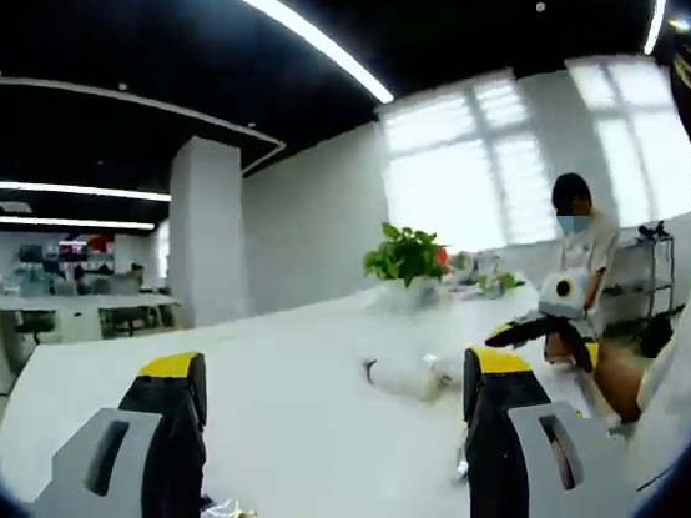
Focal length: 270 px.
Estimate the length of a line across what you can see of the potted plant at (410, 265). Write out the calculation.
True size ≈ 30.5 cm
Endpoints: (379, 244), (435, 283)
Size in pixels = √((435 − 379)² + (283 − 244)²) = 68 px
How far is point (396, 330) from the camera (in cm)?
75.5
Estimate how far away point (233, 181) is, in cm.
322.6
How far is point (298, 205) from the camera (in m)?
3.370
